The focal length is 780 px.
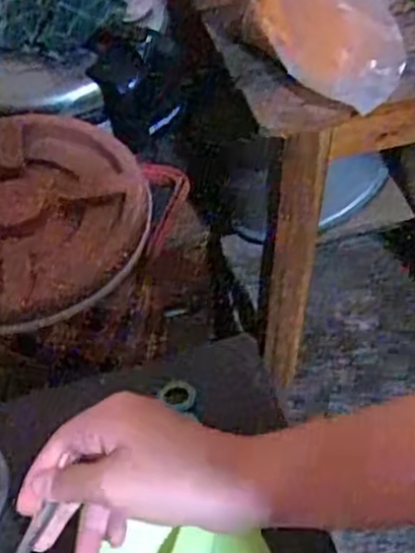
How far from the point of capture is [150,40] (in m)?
1.025

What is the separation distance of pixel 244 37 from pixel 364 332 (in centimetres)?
80.6

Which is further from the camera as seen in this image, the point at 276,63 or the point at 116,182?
the point at 276,63

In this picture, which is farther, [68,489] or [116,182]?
[116,182]

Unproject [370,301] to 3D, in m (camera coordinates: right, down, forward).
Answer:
(0.332, 0.049, 1.591)

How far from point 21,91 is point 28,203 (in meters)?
0.335

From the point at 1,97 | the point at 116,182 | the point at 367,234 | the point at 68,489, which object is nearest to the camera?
the point at 68,489

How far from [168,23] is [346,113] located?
12.00 inches

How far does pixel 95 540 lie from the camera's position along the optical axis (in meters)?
0.432

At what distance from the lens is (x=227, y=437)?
0.413m

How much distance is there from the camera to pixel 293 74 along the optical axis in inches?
36.37

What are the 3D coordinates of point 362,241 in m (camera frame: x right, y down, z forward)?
(0.301, -0.068, 1.505)

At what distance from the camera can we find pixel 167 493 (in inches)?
15.60

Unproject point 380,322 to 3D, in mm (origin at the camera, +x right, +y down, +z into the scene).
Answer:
(355, 93, 1598)

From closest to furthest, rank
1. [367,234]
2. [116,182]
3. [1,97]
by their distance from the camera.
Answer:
[116,182] < [1,97] < [367,234]

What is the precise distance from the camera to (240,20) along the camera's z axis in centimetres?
96.6

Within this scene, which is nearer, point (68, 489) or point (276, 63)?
point (68, 489)

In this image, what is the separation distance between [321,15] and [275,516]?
1.878 ft

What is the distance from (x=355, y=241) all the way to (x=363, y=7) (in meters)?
0.717

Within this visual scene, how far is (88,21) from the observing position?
100.8 centimetres

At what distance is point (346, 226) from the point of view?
1476 mm

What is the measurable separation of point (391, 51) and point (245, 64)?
192 millimetres

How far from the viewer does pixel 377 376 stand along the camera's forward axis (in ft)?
5.144
